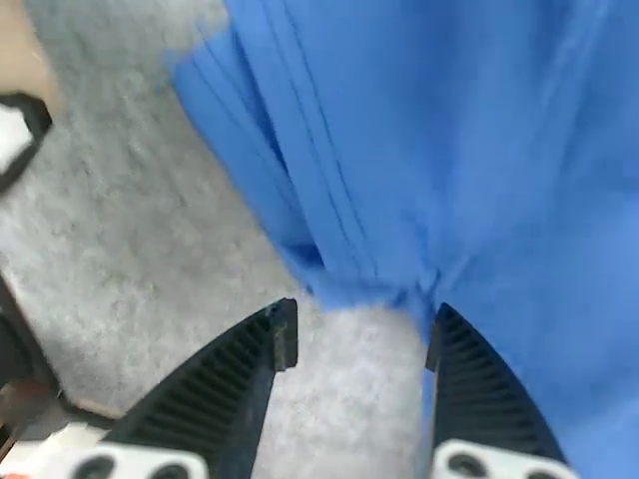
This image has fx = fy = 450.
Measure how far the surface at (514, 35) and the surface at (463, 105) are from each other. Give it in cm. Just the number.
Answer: 2.3
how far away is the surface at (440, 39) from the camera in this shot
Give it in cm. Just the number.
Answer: 13.2
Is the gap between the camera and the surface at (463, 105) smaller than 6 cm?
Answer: No.
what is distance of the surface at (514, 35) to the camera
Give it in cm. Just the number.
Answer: 12.9
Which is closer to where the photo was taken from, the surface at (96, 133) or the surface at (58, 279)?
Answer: surface at (96, 133)
